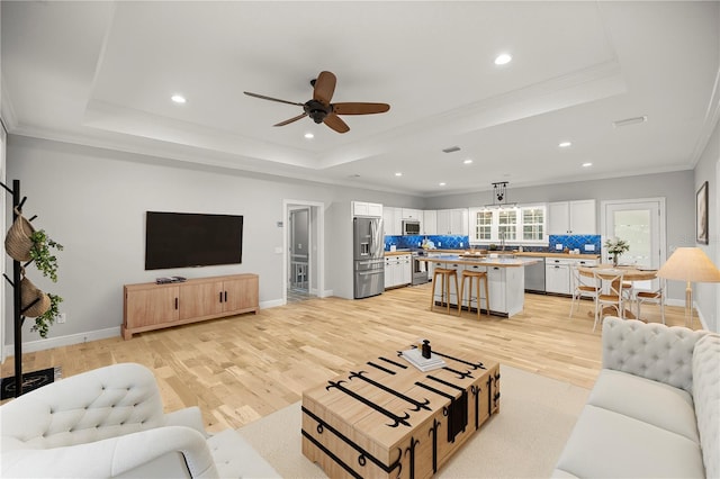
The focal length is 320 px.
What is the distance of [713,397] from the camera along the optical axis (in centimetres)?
149

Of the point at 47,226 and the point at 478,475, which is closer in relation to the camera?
the point at 478,475

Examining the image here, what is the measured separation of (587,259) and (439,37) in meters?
6.35

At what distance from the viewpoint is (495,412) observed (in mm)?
2543

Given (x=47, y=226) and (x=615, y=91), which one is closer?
(x=615, y=91)

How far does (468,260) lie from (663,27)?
3985 mm

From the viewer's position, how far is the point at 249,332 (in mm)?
4695

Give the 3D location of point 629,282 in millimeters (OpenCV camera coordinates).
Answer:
(4571, 735, 5457)

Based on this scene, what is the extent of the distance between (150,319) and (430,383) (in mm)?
4184

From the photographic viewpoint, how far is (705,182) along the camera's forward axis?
4293 millimetres

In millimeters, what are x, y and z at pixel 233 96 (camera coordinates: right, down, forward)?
(-1433, -1624, 3641)

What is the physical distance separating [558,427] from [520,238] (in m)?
6.65

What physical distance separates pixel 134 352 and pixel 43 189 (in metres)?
2.37

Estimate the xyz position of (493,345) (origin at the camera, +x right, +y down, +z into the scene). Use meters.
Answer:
(1.69, 1.35, 4.08)

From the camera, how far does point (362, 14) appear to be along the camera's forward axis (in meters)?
2.30

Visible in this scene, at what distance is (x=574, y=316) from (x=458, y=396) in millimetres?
4585

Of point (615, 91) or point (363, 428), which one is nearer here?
point (363, 428)

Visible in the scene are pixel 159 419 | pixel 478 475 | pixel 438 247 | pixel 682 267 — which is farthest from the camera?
pixel 438 247

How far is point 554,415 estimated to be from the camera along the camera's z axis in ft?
8.30

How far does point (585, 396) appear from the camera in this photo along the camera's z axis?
9.13ft

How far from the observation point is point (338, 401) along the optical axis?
6.38ft

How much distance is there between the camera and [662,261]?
6.26 m

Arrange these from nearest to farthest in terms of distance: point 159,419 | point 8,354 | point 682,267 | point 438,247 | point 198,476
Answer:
1. point 198,476
2. point 159,419
3. point 682,267
4. point 8,354
5. point 438,247
